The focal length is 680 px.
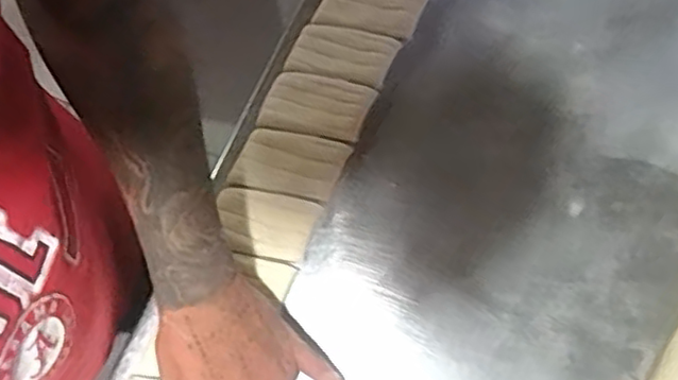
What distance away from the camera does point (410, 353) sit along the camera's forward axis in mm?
539

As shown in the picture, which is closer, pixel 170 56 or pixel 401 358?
pixel 170 56

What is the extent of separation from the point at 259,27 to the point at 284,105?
1084mm

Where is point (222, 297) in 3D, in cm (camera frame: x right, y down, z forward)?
(-7.8, 7.2, 45.5)

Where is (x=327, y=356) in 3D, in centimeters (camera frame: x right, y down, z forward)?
(-0.9, 13.1, 53.5)

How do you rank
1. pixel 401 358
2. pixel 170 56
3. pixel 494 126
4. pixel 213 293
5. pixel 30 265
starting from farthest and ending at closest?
pixel 494 126, pixel 401 358, pixel 213 293, pixel 170 56, pixel 30 265

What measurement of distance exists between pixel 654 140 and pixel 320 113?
296 millimetres

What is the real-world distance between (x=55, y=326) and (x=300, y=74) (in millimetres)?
314

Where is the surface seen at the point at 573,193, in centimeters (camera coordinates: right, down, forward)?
(20.1, 0.3, 58.2)

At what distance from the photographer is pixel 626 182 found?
58.7cm

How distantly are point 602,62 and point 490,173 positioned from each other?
0.523ft

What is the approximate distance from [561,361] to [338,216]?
21.3cm

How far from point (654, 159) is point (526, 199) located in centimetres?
12.4

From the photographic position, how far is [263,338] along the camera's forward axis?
0.481 m

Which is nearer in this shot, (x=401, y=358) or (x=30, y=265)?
(x=30, y=265)

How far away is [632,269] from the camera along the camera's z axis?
56.0 centimetres

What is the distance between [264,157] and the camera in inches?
22.68

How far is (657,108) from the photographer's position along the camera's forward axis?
1.993 ft

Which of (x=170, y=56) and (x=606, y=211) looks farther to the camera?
(x=606, y=211)

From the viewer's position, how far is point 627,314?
0.548 metres

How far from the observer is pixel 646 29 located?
642 millimetres

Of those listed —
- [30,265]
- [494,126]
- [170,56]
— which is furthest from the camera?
[494,126]

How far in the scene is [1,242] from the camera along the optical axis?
12.65 inches
